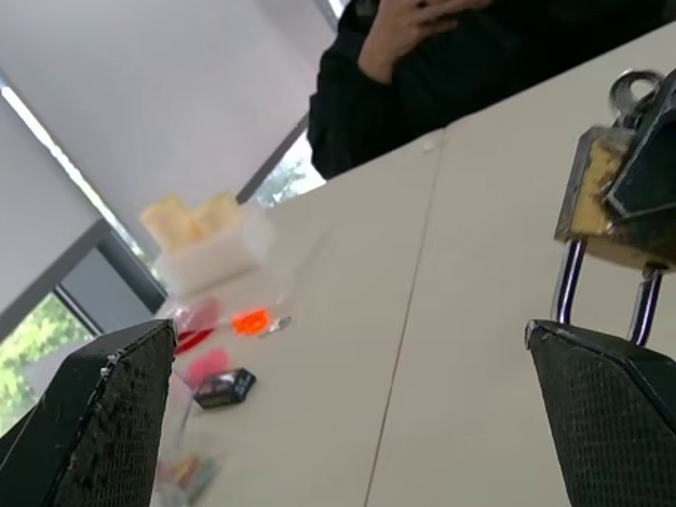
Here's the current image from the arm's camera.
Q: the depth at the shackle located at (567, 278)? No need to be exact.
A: 0.13 m
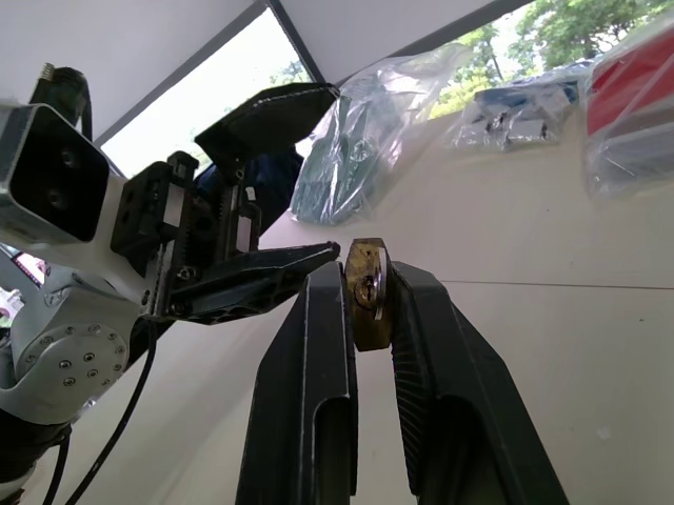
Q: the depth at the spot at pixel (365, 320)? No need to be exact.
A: 0.09 m
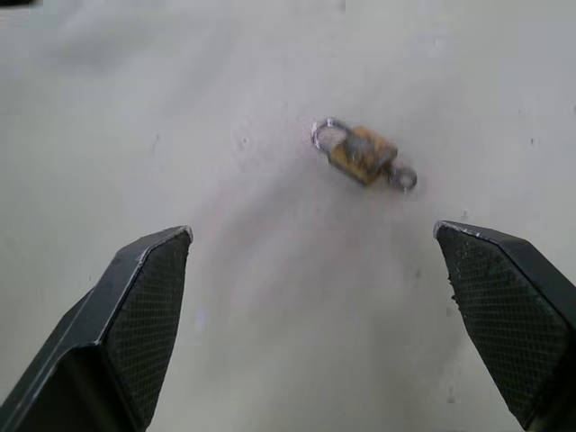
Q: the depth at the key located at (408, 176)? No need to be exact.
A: 0.14 m
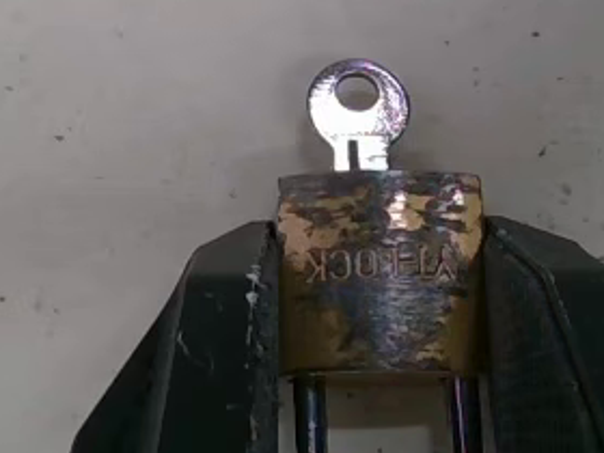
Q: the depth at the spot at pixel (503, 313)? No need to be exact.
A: 0.09 m
